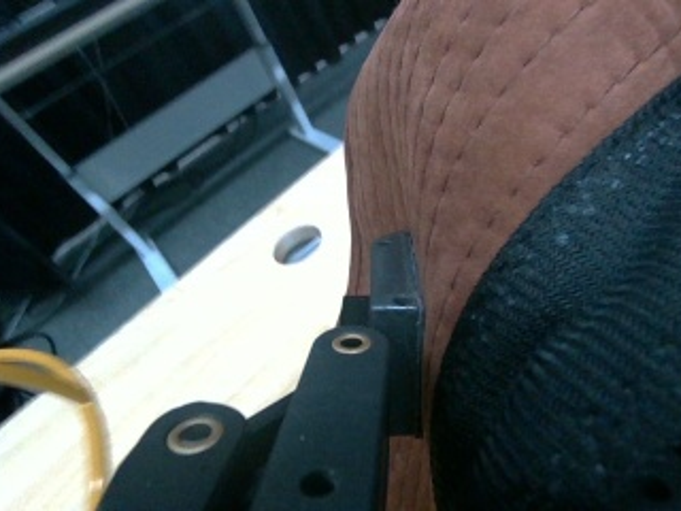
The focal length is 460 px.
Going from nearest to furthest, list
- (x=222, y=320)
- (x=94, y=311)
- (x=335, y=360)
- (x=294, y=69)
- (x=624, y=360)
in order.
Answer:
(x=624, y=360) < (x=335, y=360) < (x=222, y=320) < (x=94, y=311) < (x=294, y=69)

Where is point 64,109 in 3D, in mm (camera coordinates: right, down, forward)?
(-909, -484, 1601)

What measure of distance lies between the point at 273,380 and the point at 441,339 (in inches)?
11.08

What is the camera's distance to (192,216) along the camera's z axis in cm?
177.8

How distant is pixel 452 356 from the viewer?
0.247 ft

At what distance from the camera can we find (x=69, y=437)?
1.297ft

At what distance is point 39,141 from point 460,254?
159.2 cm

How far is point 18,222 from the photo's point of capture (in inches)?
63.17

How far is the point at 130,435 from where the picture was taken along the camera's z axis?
1.221 ft

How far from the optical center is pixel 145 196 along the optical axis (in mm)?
2025

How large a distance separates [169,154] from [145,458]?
1732mm

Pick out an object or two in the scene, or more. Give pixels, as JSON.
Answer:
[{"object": "gold wire", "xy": [20, 373]}, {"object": "brown brim", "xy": [499, 137]}]

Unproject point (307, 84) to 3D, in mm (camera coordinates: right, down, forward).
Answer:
(-150, -812, 2207)

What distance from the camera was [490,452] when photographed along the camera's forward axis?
64 mm

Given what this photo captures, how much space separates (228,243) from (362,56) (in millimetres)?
1941

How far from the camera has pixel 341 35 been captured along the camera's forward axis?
2259 millimetres

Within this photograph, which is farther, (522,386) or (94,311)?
(94,311)

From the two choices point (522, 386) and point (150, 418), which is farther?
point (150, 418)
